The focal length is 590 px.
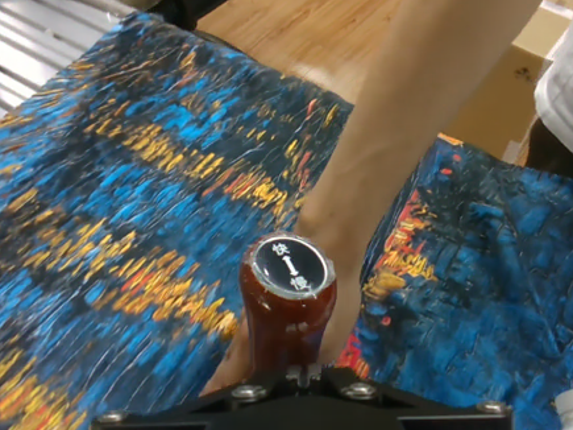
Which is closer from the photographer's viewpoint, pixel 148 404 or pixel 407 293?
pixel 148 404

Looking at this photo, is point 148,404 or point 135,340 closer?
point 148,404

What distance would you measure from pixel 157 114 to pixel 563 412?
487 millimetres

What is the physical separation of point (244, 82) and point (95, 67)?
0.174 m

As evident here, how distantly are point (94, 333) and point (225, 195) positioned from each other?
0.577 feet

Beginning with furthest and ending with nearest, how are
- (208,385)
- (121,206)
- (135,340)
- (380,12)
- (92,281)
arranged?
1. (380,12)
2. (121,206)
3. (92,281)
4. (135,340)
5. (208,385)

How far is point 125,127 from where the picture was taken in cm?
64.8

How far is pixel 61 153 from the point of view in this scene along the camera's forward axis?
62.4cm

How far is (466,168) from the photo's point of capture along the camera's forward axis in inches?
23.52

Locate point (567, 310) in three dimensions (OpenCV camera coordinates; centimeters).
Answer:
(24.5, 8.3, 51.1)

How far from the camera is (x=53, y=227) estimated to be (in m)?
0.568

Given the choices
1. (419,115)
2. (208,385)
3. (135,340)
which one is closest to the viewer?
(419,115)

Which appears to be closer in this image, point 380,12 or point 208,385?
point 208,385

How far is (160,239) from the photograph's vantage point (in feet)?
1.834

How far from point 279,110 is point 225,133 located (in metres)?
0.069

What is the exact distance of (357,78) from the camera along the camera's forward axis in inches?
73.83

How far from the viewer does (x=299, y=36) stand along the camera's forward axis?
6.567 feet

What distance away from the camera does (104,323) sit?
50.7 cm

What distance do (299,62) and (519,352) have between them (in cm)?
156.3

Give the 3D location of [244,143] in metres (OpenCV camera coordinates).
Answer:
(-0.045, -0.076, 0.634)

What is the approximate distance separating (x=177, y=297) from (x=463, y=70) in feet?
1.019

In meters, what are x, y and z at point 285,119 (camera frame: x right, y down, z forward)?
(-0.001, -0.105, 0.656)

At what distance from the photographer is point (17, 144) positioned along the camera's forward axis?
2.072ft
